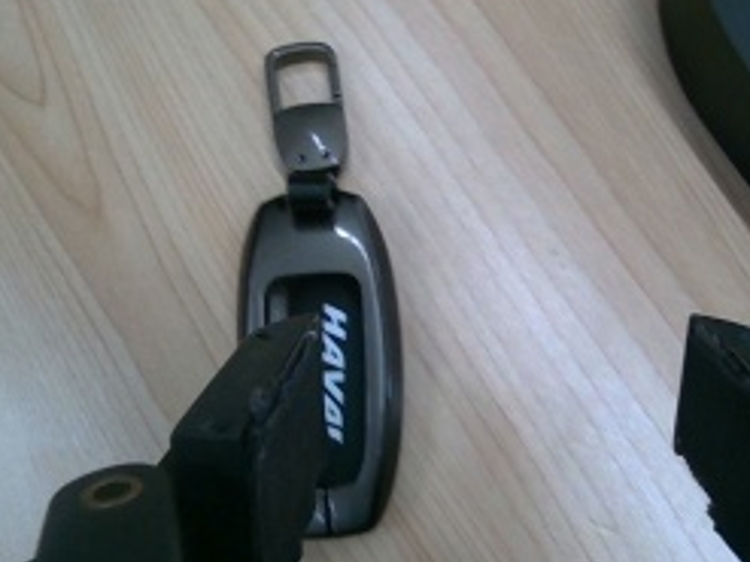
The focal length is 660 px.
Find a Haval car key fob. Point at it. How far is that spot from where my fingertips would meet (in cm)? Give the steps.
Where the fingertips would meet: pixel (497, 363), depth ≈ 11.2 cm
Haval car key fob: pixel (314, 268), depth ≈ 16.6 cm
Forward = object depth - fingertip depth = 16.6 - 11.2 = 5.4 cm
Right of the fingertips ≈ -4.2 cm
Down from the fingertips ≈ -2.0 cm
Straight-line distance = √(forward² + right² + down²) = √(5.4² + (-4.2)² + (-2.0)²) = 7.1 cm
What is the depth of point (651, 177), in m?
0.193
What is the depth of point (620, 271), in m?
0.188
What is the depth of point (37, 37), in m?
0.197
